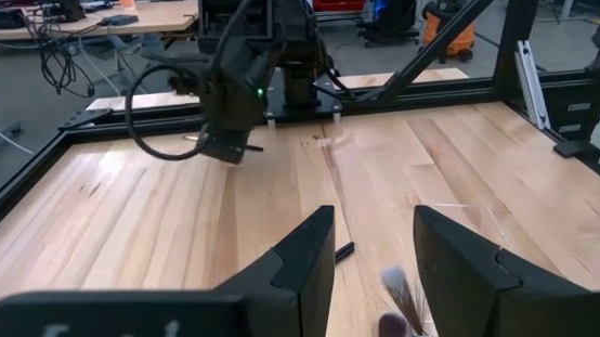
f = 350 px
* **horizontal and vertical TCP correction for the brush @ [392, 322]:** Right by 0.028 m, down by 0.159 m.
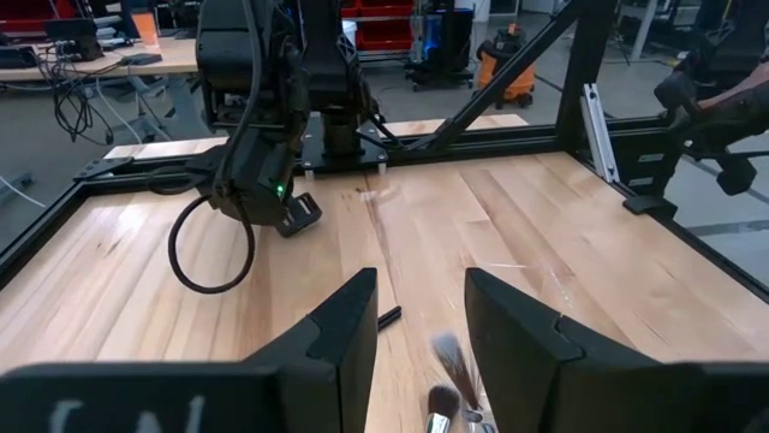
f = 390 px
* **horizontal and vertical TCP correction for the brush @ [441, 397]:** Right by 0.028 m, down by 0.158 m.
